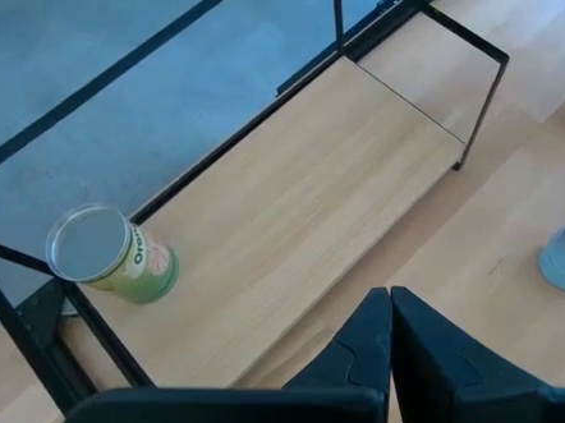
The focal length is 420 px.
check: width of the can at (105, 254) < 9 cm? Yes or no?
yes
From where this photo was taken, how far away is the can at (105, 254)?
It's about 0.338 m away.
